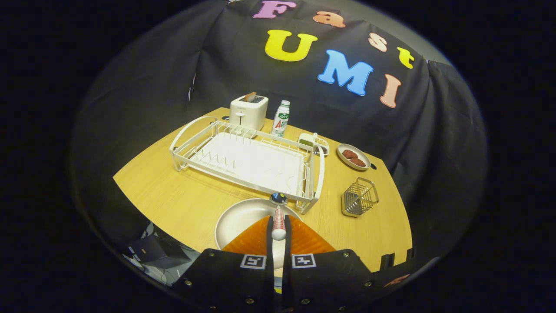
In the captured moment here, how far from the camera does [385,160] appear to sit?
38.70 inches

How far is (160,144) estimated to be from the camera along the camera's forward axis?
0.456 metres

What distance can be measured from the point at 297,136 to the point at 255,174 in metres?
0.414

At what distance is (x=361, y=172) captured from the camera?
60.5 centimetres

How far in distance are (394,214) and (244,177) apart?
58.0 cm

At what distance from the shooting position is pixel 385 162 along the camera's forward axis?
38.82 inches

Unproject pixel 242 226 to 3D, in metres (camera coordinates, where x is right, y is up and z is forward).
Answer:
(-0.086, -0.163, 0.276)

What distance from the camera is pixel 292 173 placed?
46.2 centimetres

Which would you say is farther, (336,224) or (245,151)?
(245,151)

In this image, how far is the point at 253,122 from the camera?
0.524m

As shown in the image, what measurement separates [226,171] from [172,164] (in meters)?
0.211

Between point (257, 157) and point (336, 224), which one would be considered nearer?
point (336, 224)

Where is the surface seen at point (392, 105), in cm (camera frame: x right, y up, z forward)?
(83.6, 49.1, 74.1)

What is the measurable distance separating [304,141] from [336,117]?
0.421 meters

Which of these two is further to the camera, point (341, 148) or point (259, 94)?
point (259, 94)

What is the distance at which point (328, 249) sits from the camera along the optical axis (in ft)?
0.239

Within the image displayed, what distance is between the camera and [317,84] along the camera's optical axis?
771mm
